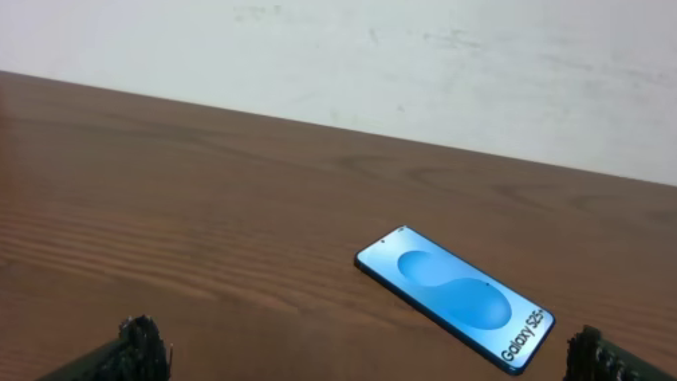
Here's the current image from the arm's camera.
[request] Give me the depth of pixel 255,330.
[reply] It's roughly 298mm from the lens.
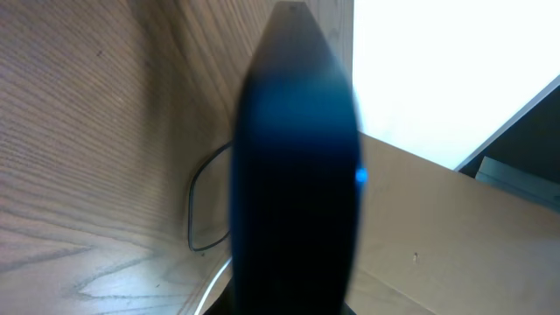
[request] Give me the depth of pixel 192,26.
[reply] It's roughly 249mm from the lens.
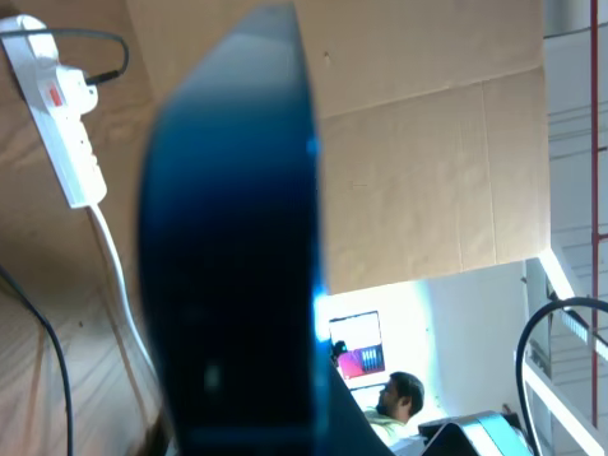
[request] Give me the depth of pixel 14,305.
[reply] It's roughly 357mm from the lens.
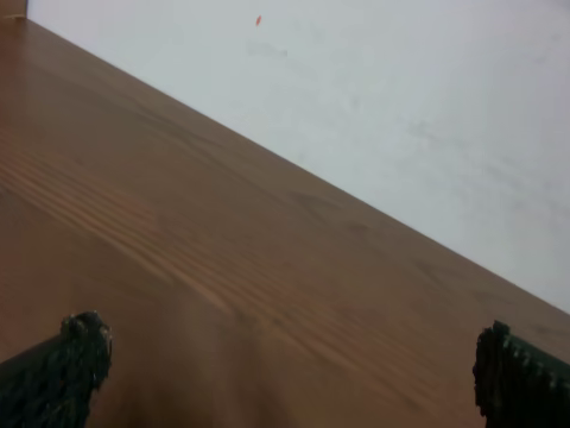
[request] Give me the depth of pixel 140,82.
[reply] It's roughly 611mm from the lens.
